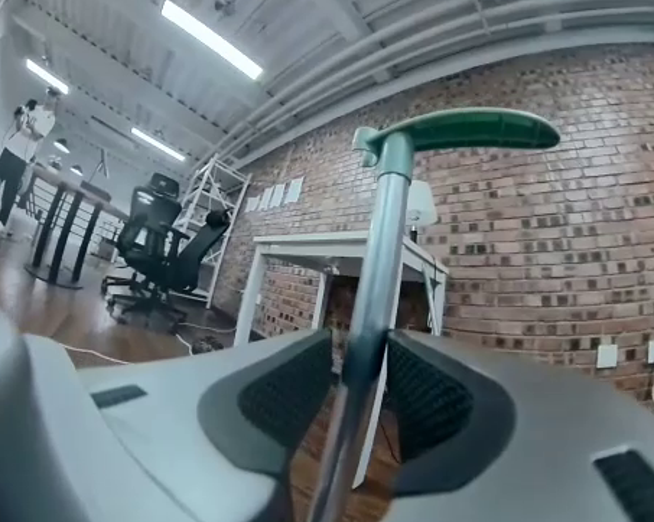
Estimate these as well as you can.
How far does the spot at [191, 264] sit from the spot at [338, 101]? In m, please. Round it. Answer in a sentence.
The real-world distance between the spot at [338, 101] and the spot at [191, 264] is approximately 2.2 metres.
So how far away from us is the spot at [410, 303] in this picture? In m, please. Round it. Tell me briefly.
The spot at [410, 303] sits 1.1 metres from the camera.
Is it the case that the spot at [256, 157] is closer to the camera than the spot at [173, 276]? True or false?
False
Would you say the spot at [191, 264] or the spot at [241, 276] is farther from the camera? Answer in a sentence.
Of the pair the spot at [191, 264] and the spot at [241, 276], the one farther out is the spot at [241, 276].
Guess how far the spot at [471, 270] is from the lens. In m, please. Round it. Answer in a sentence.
The range from the camera to the spot at [471, 270] is 0.9 metres.
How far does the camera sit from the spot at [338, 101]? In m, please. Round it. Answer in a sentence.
Seen from the camera, the spot at [338, 101] lies at a depth of 2.0 metres.
